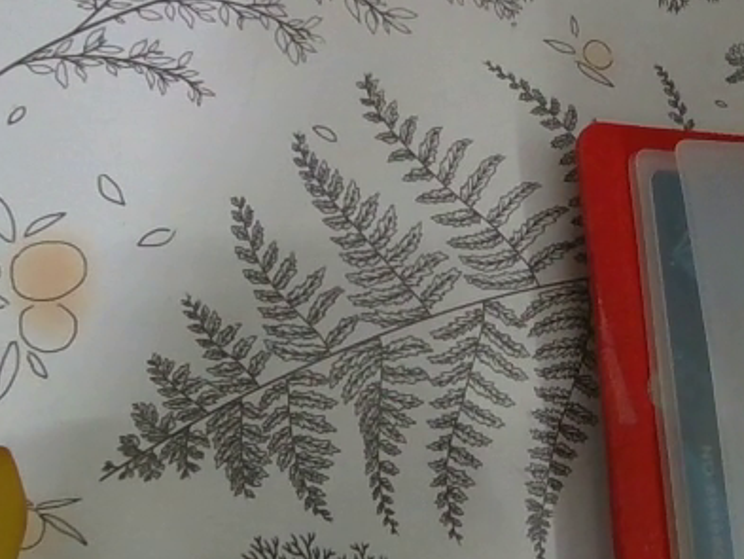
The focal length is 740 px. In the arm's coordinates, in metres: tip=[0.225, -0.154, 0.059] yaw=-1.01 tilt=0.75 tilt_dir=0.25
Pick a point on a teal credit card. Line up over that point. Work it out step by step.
Teal credit card: at (693, 412)
Spot straight below the gripper: (318, 453)
Error right in the picture ≈ 0.072 m
Error up in the picture ≈ 0.006 m
Picture right, in the arm's axes = (cos(yaw), sin(yaw)) = (cos(-1.01), sin(-1.01)) = (0.532, -0.847)
Picture up, in the arm's axes = (-sin(yaw), cos(yaw)) = (0.847, 0.532)
Move = error right · picture right + error up · picture up = 0.072 · (0.532, -0.847) + 0.006 · (0.847, 0.532) = (0.043, -0.058) m
New position = tip + move = (0.225, -0.154) + (0.043, -0.058) = (0.268, -0.212) m
Distance to move = √(0.043² + (-0.058)²) = 0.072 m
Lined up already (within 0.02 m)? 0.072 ≥ 0.02, so no
